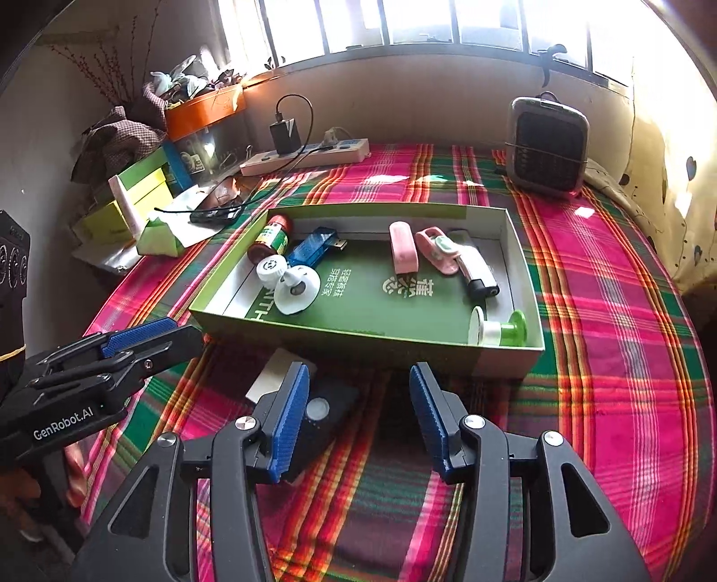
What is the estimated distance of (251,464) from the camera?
0.207 ft

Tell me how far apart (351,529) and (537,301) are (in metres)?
0.203

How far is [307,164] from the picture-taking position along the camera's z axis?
1.467 ft

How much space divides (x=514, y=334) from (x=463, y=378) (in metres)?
0.041

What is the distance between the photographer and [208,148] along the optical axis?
50.6 cm

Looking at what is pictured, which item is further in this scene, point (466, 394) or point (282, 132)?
point (282, 132)

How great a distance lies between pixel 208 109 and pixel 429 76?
1.545ft

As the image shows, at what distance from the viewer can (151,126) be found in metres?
0.387

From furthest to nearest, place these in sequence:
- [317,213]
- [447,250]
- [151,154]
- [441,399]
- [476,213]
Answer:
[151,154] > [317,213] > [476,213] > [447,250] > [441,399]

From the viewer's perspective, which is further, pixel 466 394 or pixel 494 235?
pixel 494 235

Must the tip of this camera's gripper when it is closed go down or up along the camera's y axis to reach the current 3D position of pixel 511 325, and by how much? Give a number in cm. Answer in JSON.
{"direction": "up", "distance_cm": 2.2}

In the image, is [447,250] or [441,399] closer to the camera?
[441,399]

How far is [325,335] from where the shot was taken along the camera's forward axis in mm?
154

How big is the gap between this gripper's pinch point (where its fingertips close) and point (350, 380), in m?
0.041

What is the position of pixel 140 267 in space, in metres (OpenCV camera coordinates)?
(-0.334, -0.050, 0.328)

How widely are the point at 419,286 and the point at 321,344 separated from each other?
93mm

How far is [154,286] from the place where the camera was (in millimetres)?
282

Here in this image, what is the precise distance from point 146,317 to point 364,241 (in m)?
0.256

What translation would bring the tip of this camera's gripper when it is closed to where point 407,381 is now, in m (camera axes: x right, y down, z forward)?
(0.030, 0.013, 0.032)

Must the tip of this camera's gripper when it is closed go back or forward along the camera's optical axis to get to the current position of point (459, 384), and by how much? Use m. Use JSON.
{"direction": "forward", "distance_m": 0.024}

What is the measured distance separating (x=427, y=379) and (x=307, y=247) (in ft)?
0.577

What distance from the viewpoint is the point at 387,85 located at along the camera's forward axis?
0.431 meters

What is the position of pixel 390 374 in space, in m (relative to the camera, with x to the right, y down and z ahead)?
(0.021, 0.046, 0.166)

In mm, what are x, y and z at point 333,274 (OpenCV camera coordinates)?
(-20, -22, 235)

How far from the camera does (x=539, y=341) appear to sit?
12.8 centimetres

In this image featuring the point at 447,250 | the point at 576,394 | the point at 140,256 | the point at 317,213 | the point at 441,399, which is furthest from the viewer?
the point at 140,256

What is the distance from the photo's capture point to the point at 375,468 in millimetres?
129
